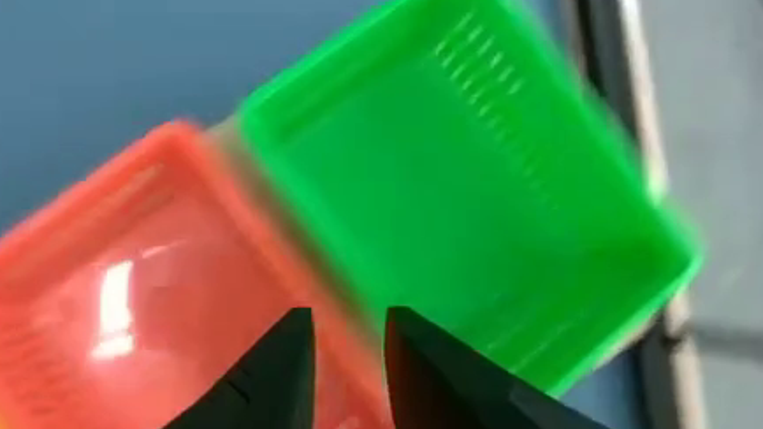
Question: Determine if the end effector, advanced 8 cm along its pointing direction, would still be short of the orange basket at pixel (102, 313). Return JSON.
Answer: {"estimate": true}

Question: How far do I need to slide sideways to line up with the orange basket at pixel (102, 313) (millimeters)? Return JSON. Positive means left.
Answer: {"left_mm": 104}

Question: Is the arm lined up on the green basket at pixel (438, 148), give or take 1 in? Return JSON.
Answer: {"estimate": false}

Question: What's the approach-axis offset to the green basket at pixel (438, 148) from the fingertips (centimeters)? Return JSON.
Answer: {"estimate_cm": 19.4}

